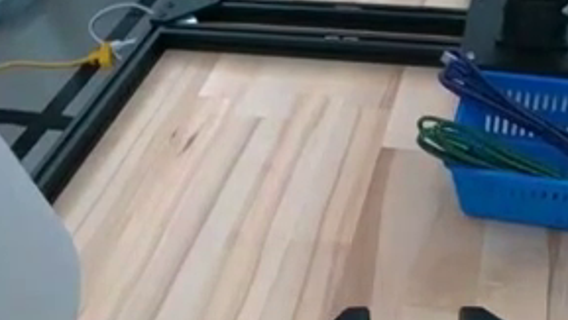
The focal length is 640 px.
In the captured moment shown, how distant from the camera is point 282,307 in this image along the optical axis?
1.398 feet

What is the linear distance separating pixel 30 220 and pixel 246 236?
10.64 inches

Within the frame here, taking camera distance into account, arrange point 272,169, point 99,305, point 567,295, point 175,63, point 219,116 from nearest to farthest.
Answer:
point 567,295 < point 99,305 < point 272,169 < point 219,116 < point 175,63

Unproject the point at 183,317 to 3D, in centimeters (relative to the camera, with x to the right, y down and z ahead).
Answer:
(-6.7, 10.7, 43.3)

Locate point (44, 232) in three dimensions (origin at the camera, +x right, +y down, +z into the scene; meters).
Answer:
(-0.080, 0.025, 0.223)

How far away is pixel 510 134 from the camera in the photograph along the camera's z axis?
1.626 feet

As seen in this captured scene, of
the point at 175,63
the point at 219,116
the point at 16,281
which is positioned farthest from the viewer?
the point at 175,63

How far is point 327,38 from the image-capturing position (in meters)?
0.632

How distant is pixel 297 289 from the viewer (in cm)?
43.4

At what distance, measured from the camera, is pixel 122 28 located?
8.218 feet

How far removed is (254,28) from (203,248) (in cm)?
28.5

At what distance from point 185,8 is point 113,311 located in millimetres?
364

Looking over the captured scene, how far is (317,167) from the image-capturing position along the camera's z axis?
521mm

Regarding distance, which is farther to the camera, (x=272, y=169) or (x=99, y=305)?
(x=272, y=169)

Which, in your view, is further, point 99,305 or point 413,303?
point 99,305

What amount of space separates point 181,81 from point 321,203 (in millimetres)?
221

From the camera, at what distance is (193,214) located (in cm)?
50.4

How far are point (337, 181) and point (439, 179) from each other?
0.264 feet

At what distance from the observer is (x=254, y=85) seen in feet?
2.031

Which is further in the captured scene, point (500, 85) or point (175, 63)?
point (175, 63)

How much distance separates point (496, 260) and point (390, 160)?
5.09 inches

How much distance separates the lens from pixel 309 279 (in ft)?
1.442

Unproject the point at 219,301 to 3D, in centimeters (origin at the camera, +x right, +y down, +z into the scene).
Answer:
(-4.4, 9.8, 43.8)
